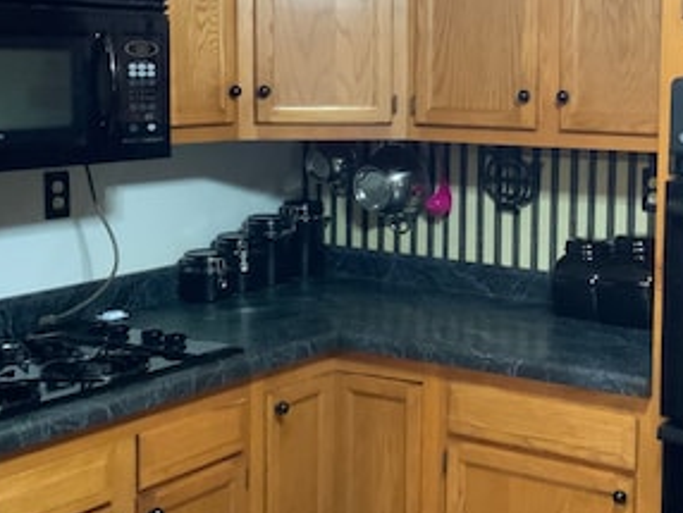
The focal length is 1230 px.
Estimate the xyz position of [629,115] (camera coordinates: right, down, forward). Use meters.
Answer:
(0.68, -0.33, 2.85)

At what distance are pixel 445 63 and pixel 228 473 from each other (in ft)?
3.78

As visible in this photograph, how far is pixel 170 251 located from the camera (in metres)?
3.44

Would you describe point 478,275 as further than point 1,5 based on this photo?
Yes

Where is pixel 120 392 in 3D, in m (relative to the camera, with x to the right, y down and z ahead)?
(-0.44, 0.27, 2.54)

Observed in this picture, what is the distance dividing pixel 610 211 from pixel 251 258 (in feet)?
3.35

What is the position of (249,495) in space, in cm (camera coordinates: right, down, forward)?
(-21, 54, 288)

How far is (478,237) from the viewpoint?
3459mm

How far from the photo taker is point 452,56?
3115 millimetres

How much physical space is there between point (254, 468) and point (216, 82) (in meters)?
0.95

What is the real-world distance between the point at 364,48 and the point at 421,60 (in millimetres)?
153

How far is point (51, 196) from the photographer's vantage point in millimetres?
3122

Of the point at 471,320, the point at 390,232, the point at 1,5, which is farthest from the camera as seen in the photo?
the point at 390,232

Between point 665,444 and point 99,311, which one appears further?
point 99,311

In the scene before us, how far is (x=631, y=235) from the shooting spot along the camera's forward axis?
3139 millimetres

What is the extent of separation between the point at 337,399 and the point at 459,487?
380 mm

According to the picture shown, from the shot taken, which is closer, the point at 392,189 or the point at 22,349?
the point at 22,349

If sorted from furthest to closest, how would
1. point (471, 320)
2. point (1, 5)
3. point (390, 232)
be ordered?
1. point (390, 232)
2. point (471, 320)
3. point (1, 5)

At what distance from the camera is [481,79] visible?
3073 mm

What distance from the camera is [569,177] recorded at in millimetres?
3265

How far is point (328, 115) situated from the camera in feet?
10.5

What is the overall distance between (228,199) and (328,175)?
319 mm

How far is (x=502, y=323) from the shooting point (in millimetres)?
3067
